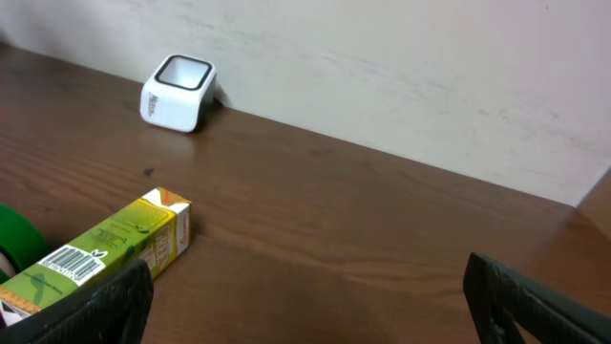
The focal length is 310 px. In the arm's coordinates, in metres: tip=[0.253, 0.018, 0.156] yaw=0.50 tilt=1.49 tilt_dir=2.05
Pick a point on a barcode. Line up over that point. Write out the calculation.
Barcode: pixel (71, 262)
Going straight down, the gripper lands: below the image
Error right in the image ≈ -0.127 m
Error up in the image ≈ 0.074 m
Image right, in the arm's axes = (cos(yaw), sin(yaw)) = (cos(0.50), sin(0.50)) = (0.878, 0.479)
Image up, in the arm's axes = (-sin(yaw), cos(yaw)) = (-0.479, 0.878)
Move = error right × image right + error up × image up = -0.127 × (0.878, 0.479) + 0.074 × (-0.479, 0.878) = (-0.147, 0.004) m
Goal = tip + move = (0.253, 0.018) + (-0.147, 0.004) = (0.106, 0.022) m
Distance to move = √((-0.147)² + 0.004²) = 0.147 m
Lined up before moving (within 0.02 m)? 0.147 ≥ 0.02, so no
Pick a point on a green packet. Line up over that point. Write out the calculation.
Green packet: pixel (145, 232)
Going straight down, the gripper lands: below the image
Error right in the image ≈ -0.098 m
Error up in the image ≈ 0.113 m
Image right, in the arm's axes = (cos(yaw), sin(yaw)) = (cos(0.50), sin(0.50)) = (0.878, 0.479)
Image up, in the arm's axes = (-sin(yaw), cos(yaw)) = (-0.479, 0.878)
Move = error right × image right + error up × image up = -0.098 × (0.878, 0.479) + 0.113 × (-0.479, 0.878) = (-0.140, 0.052) m
Goal = tip + move = (0.253, 0.018) + (-0.140, 0.052) = (0.113, 0.070) m
Distance to move = √((-0.140)² + 0.052²) = 0.149 m
Lined up before moving (within 0.02 m)? 0.149 ≥ 0.02, so no
